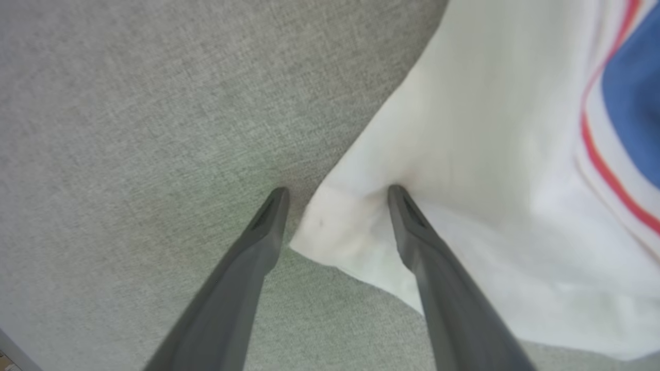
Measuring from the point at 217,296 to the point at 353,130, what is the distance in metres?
0.071

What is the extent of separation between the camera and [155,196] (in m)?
0.108

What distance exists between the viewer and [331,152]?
100 millimetres

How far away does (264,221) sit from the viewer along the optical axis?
8.9 cm

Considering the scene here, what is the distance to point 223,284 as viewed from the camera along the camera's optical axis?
66mm

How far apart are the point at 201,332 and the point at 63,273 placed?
0.129 m

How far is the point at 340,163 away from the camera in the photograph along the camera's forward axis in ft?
0.331

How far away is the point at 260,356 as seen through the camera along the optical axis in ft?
0.418

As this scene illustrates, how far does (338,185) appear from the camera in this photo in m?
0.101

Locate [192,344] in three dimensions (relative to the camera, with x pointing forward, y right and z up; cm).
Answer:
(5.3, -2.9, -3.7)

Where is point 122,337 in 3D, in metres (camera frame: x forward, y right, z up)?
(0.132, -0.114, -0.090)

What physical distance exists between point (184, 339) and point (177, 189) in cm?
7.2

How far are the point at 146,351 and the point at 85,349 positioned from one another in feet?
0.151

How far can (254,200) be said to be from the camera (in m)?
0.106

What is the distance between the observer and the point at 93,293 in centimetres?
12.5

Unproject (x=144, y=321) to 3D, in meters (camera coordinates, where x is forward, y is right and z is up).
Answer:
(0.127, -0.096, -0.077)
